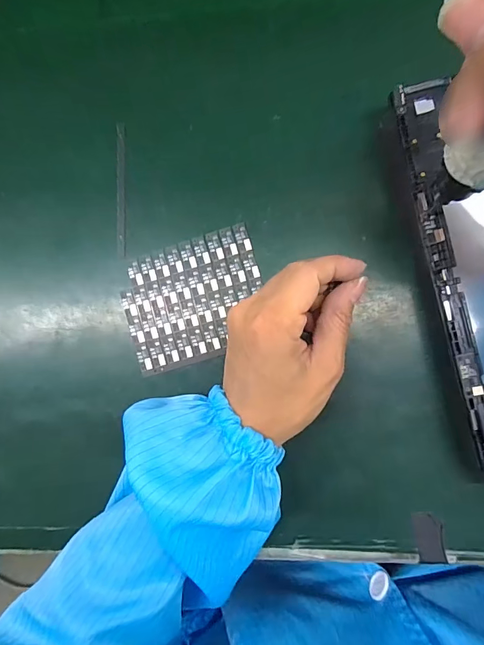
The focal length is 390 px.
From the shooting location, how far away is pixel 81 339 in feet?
0.942

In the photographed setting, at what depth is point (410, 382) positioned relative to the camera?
0.263 meters

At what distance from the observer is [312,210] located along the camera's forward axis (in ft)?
0.912

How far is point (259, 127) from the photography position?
11.06 inches

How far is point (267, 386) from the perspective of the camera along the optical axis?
21.2 cm

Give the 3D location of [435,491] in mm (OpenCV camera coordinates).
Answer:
(127, 111, 259)

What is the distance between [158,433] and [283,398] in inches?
2.99

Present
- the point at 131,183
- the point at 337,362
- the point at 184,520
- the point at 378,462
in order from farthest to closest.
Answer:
the point at 131,183, the point at 378,462, the point at 337,362, the point at 184,520

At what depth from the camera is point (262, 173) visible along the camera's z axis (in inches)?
11.05

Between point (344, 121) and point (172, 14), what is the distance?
0.160m

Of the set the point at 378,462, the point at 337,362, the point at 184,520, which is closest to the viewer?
the point at 184,520

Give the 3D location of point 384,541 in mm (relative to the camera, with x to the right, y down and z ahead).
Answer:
(94, 145, 260)

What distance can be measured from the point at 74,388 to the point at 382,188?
26.1cm

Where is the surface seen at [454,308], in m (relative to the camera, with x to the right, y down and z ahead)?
(0.128, -0.008, 0.238)

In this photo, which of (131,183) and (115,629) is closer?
(115,629)

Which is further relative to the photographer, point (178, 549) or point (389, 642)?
point (389, 642)

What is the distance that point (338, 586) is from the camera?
0.315 metres

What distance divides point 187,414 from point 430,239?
183mm

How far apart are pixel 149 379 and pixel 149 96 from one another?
209 mm

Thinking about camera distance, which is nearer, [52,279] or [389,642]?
[389,642]

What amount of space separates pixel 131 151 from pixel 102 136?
0.97 inches

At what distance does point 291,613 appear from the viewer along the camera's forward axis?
0.886 ft

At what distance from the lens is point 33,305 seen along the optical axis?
0.965ft
